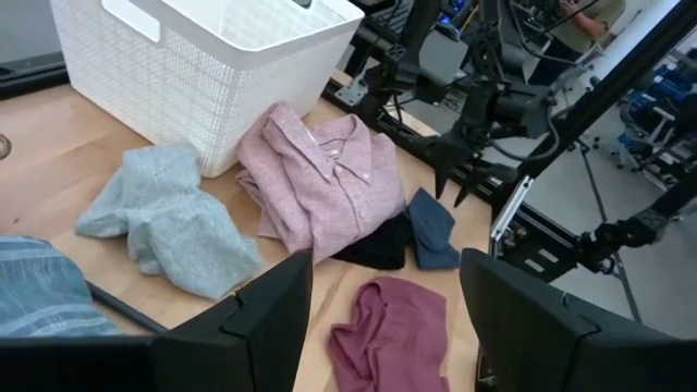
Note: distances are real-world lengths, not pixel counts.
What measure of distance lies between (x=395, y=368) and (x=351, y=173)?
276mm

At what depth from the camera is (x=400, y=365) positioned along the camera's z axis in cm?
41.1

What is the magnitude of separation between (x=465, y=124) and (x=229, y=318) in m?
0.570

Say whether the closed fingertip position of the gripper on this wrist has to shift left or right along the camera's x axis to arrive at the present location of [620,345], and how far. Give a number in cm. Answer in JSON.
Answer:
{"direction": "right", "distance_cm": 3.0}

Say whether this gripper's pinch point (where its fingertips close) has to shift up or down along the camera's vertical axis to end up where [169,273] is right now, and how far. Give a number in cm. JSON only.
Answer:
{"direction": "down", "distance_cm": 6.0}

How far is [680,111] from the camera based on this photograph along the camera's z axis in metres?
4.351

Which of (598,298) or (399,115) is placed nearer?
(399,115)

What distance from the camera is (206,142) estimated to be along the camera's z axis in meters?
0.454

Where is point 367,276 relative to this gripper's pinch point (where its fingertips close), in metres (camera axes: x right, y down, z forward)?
(0.013, 0.093, 0.405)

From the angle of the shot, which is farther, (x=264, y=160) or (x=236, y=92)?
(x=264, y=160)

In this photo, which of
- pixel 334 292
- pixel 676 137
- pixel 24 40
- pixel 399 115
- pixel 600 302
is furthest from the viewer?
pixel 676 137

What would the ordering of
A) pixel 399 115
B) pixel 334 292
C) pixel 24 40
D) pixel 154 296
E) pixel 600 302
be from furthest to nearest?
pixel 600 302, pixel 24 40, pixel 399 115, pixel 334 292, pixel 154 296

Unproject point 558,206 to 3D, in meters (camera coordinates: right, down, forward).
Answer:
(1.861, 0.063, 3.157)

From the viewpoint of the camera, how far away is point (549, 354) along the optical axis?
0.215 ft

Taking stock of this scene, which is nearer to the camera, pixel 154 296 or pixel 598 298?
pixel 154 296

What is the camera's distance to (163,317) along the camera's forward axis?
0.360 m

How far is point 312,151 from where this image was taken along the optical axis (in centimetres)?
50.2

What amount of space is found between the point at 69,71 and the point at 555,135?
748 millimetres

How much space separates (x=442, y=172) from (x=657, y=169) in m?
5.687

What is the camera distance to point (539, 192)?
319.2 cm

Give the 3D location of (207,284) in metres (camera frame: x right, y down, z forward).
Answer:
(-0.159, 0.094, 0.387)

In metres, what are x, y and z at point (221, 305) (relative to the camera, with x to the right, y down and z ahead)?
(-0.026, 0.021, 0.070)

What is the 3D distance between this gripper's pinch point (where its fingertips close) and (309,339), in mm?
341

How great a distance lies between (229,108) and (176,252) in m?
0.173

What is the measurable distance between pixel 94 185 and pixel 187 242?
15.7 centimetres

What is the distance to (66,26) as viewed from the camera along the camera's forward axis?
0.437 meters

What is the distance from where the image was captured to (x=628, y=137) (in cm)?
481.1
